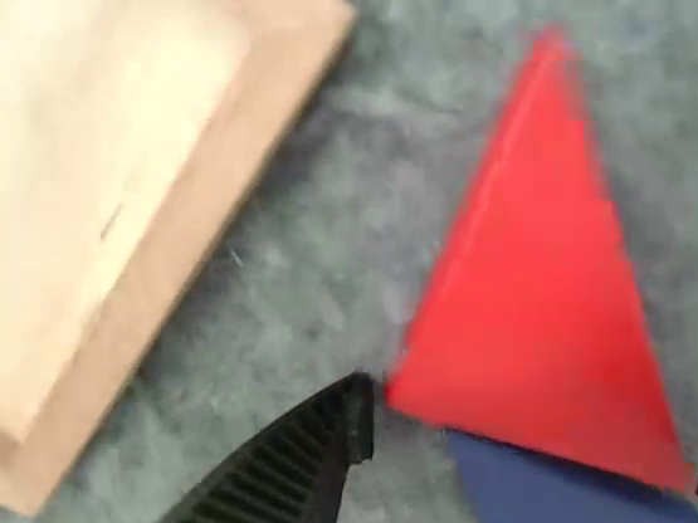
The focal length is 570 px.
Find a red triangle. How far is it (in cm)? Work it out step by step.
Location: (530, 355)
Edges: (416, 318), (627, 258)
Apparent size = sqrt((627 - 416)^2 + (318 - 258)^2) = 219 px
Actual size: about 4.3 cm
Depth = focal length * actual size / apparent size = 570 * 4.3 / 219 = 11.2 cm
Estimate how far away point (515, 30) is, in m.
0.100
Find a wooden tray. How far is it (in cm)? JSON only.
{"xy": [146, 110], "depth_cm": 10.0}
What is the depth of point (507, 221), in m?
0.107
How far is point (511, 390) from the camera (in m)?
0.122
